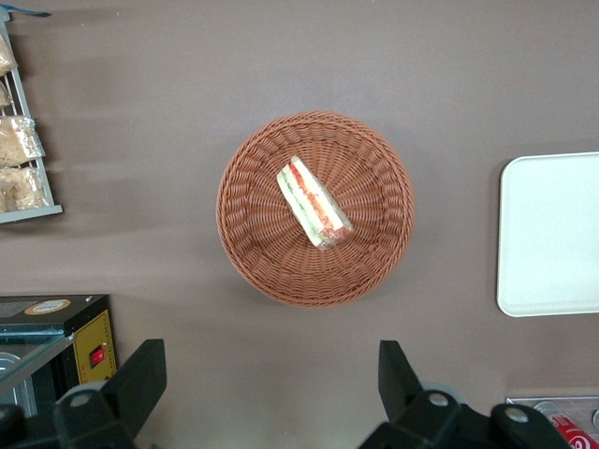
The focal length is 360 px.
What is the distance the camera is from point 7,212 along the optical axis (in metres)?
0.53

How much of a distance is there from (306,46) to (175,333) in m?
0.53

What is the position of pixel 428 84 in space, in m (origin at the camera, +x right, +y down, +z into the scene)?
(0.193, -0.222, 0.554)

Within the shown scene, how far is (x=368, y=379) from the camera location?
0.65 metres

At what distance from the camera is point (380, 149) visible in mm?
514

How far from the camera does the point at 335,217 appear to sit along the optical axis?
469 millimetres

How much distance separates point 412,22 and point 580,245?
0.45 meters

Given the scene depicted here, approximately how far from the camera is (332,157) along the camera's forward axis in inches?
22.22

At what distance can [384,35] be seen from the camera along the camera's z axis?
543 mm

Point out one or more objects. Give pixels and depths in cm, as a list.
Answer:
- sandwich (313, 202): 48.4 cm

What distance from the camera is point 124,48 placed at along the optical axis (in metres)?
0.56

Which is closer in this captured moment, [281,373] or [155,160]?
[155,160]

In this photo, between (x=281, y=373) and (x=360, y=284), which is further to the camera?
(x=281, y=373)

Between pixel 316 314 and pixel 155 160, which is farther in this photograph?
pixel 316 314

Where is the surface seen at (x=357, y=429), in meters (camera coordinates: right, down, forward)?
(0.101, 0.369, 0.664)

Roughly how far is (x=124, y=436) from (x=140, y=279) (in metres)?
0.59

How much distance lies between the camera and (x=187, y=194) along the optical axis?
595mm

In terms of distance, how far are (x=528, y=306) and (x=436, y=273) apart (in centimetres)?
16.8
